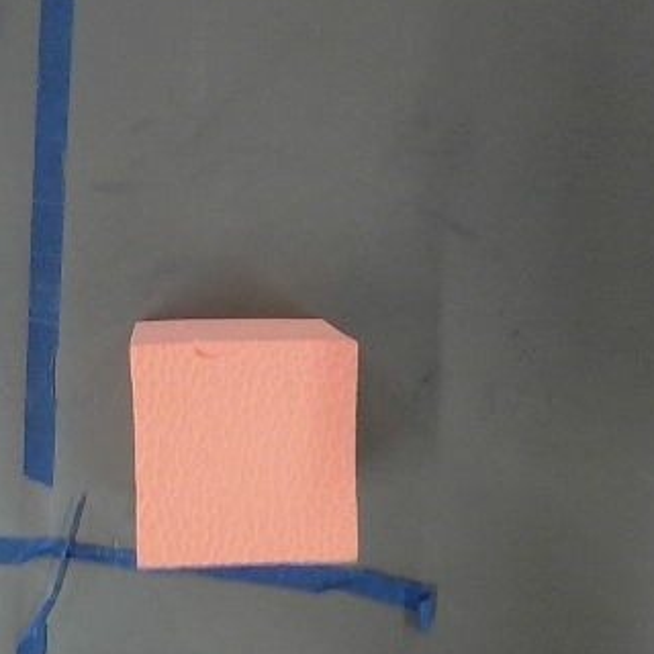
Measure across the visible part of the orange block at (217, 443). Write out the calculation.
Real size ≈ 5.7 cm
Edge pixels: (135, 443), (354, 443)
Size in pixels = 354 - 135 = 219 px
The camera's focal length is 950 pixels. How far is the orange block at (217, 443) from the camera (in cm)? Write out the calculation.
Distance from the camera = focal length · real size / size in pixels = 950 · 5.7 / 219 = 24.7 cm
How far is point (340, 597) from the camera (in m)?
0.318
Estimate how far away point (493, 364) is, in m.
0.305
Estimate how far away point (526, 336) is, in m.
0.303
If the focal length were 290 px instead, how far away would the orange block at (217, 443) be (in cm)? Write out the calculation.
Distance from the camera = focal length · real size / size in pixels = 290 · 5.7 / 219 = 7.5 cm
